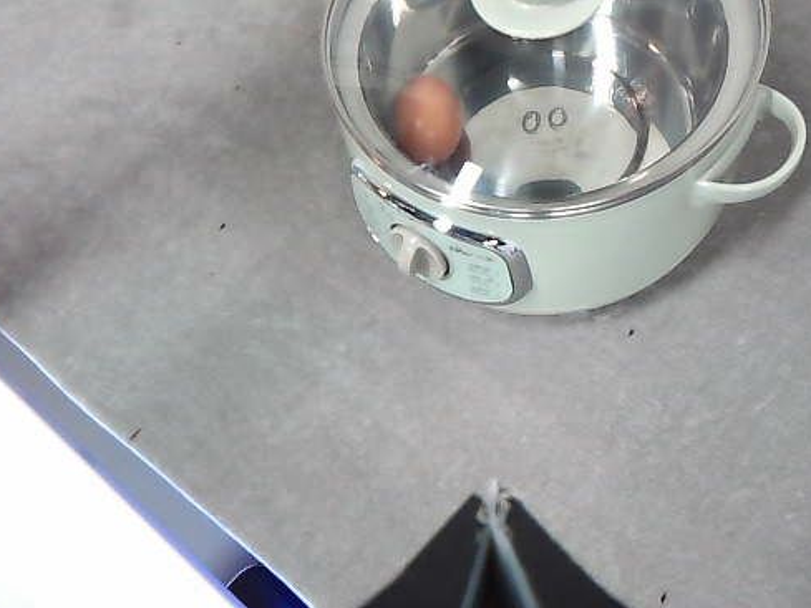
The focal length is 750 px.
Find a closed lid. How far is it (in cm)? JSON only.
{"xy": [652, 55], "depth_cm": 47.2}
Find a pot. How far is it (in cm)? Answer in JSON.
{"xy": [584, 252], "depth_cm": 39.8}
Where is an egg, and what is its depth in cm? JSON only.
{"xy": [432, 116], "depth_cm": 46.8}
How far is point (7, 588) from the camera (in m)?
0.46
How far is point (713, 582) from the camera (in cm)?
42.9
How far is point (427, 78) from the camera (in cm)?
48.0
